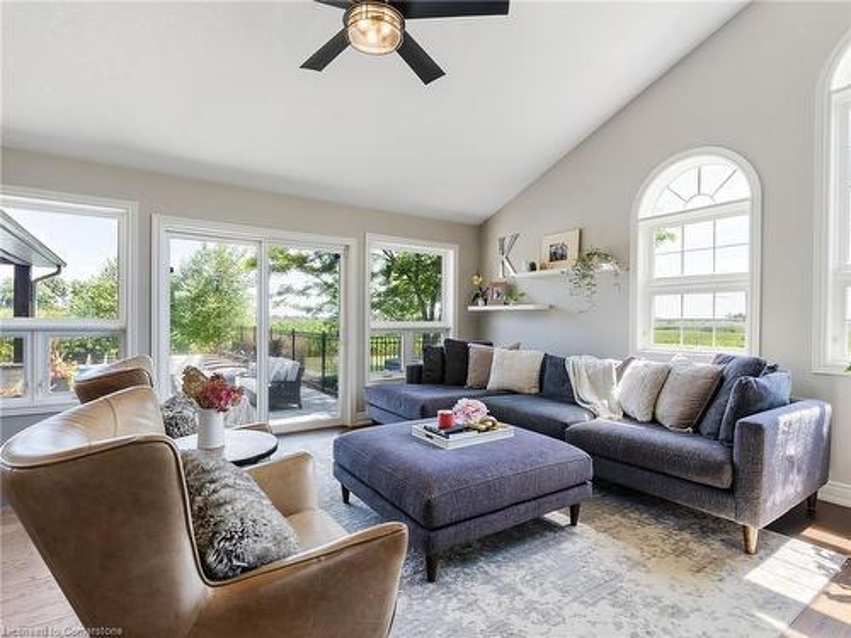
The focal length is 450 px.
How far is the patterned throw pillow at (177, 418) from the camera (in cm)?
248.6
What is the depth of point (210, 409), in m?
2.039
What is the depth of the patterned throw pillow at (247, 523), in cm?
108.1
